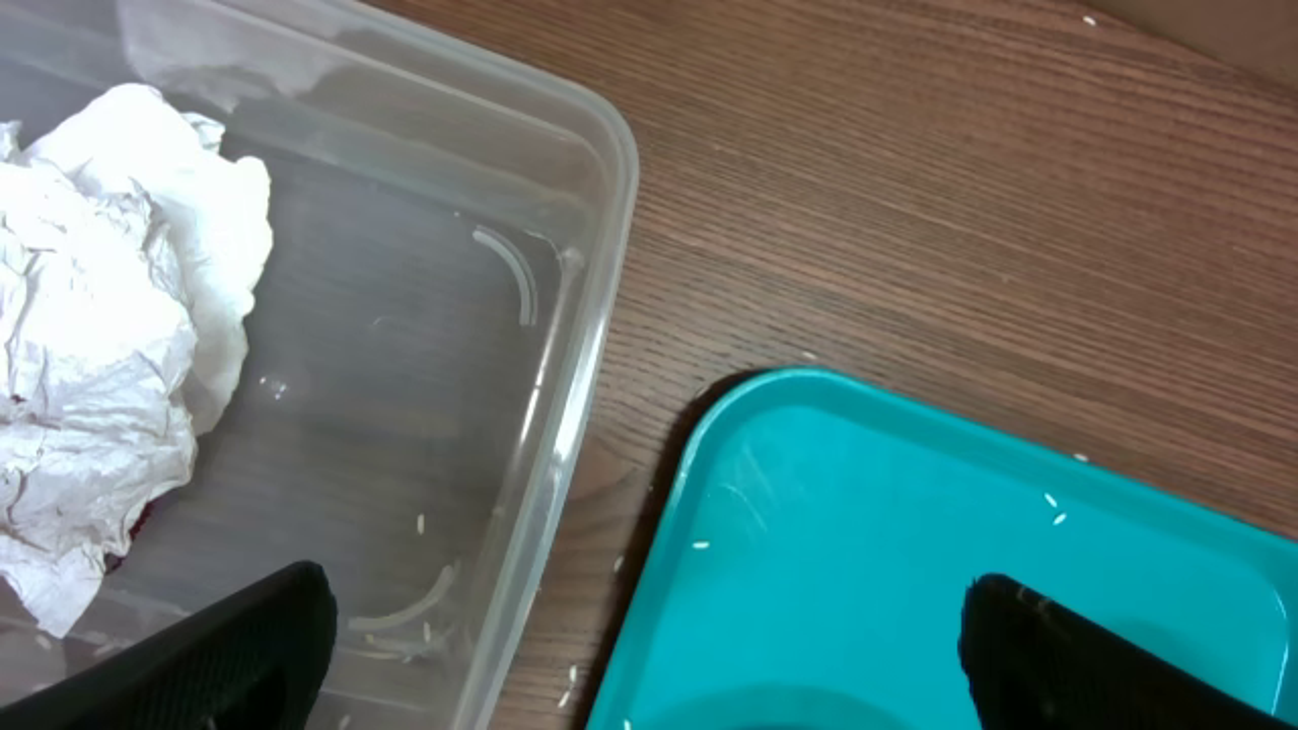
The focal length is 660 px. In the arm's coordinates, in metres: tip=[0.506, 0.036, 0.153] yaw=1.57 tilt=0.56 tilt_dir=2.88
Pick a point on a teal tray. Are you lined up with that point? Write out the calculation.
Teal tray: pixel (913, 530)
Spot straight below the gripper: (582, 490)
Error right in the picture ≈ 0.133 m
Error up in the picture ≈ -0.017 m
Picture right, in the arm's axes = (cos(yaw), sin(yaw)) = (cos(1.57), sin(1.57)) = (0.001, 1.000)
Picture up, in the arm's axes = (-sin(yaw), cos(yaw)) = (-1.000, 0.001)
Move = error right × picture right + error up × picture up = 0.133 × (0.001, 1.000) + (-0.017) × (-1.000, 0.001) = (0.017, 0.133) m
Target = tip + move = (0.506, 0.036) + (0.017, 0.133) = (0.523, 0.169) m
Length of the move = √(0.017² + 0.133²) = 0.134 m
Lined up (within 0.02 m)? 0.134 ≥ 0.02, so no
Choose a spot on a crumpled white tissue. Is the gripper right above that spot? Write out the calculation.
Crumpled white tissue: pixel (112, 345)
Spot straight below the gripper: (582, 490)
Error right in the picture ≈ -0.132 m
Error up in the picture ≈ 0.045 m
Picture right, in the arm's axes = (cos(yaw), sin(yaw)) = (cos(1.57), sin(1.57)) = (0.001, 1.000)
Picture up, in the arm's axes = (-sin(yaw), cos(yaw)) = (-1.000, 0.001)
Move = error right × picture right + error up × picture up = -0.132 × (0.001, 1.000) + 0.045 × (-1.000, 0.001) = (-0.045, -0.132) m
Target = tip + move = (0.506, 0.036) + (-0.045, -0.132) = (0.461, -0.096) m
Length of the move = √((-0.045)² + (-0.132)²) = 0.139 m
Lined up (within 0.02 m)? 0.139 ≥ 0.02, so no
